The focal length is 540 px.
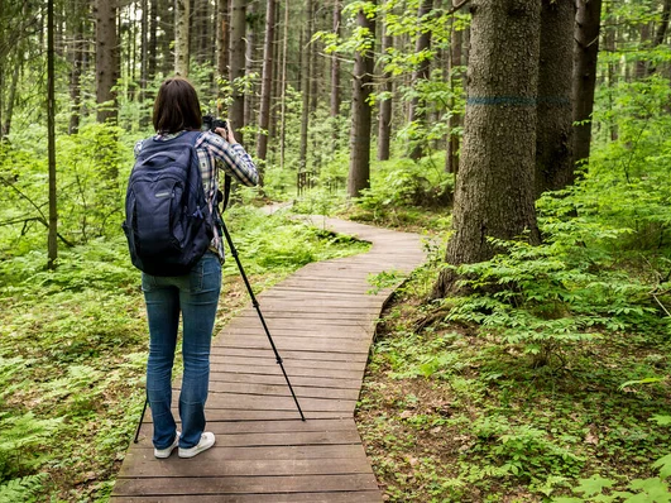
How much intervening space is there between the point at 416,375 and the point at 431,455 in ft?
3.66

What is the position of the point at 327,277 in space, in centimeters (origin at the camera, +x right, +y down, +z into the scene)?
(-11, 39, 809)

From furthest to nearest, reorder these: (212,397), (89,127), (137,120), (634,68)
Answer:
(634,68)
(137,120)
(89,127)
(212,397)

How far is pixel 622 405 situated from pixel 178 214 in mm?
3538

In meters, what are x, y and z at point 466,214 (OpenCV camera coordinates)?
(1.34, -0.38, 5.54)

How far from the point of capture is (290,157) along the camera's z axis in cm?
3501

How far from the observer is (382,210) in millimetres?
14815

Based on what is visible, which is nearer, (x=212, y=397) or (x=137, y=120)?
(x=212, y=397)

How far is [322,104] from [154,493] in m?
38.0

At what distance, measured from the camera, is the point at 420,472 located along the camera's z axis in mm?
3421

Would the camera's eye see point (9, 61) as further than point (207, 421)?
Yes

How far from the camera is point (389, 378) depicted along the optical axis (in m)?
4.74

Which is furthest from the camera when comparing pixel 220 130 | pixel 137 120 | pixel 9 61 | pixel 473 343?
pixel 137 120

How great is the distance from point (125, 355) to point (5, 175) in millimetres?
6110

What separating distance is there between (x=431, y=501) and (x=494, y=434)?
0.87 meters

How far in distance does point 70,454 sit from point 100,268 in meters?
4.80

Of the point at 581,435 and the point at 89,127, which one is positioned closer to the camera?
the point at 581,435

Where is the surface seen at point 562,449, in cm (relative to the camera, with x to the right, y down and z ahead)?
(148, 129, 354)

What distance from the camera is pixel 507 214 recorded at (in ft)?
17.6

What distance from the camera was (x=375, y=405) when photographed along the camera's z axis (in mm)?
4265

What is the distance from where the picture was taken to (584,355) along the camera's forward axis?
493 centimetres

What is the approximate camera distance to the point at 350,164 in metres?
15.9

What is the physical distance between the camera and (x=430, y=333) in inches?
219
